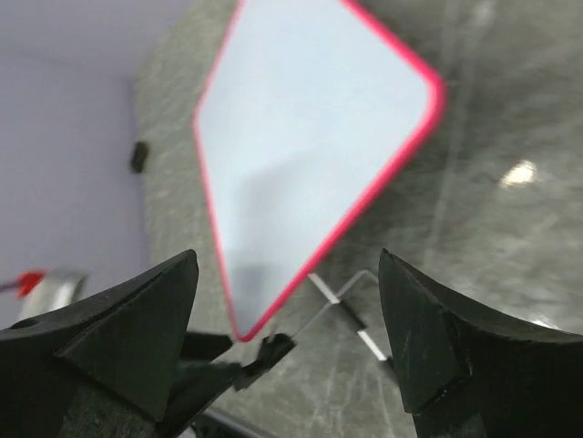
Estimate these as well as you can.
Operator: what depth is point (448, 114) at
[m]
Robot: Around 0.308 m.
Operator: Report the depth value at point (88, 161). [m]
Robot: Around 0.766 m.
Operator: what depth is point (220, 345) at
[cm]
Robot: Around 37.3 cm.
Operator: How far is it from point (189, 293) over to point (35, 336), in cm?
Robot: Around 7.7 cm.
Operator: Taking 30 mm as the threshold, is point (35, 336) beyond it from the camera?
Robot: Yes.
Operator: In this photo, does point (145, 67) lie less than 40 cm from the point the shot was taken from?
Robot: No.
